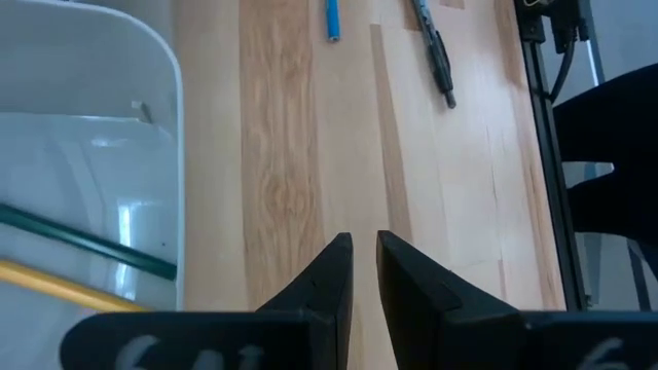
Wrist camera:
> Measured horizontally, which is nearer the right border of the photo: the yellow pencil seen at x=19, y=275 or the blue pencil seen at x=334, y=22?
the blue pencil
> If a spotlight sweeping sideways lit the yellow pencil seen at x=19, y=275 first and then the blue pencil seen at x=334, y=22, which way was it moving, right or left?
right
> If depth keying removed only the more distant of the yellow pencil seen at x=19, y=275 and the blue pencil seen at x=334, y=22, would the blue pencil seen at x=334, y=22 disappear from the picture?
yes
